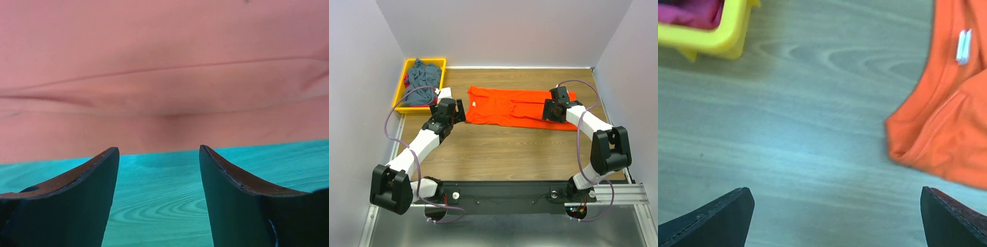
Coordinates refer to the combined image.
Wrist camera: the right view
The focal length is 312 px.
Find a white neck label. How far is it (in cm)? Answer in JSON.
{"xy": [963, 46], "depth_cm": 27.2}
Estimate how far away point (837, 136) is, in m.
0.28
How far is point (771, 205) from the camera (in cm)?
27.1
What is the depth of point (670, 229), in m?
0.09
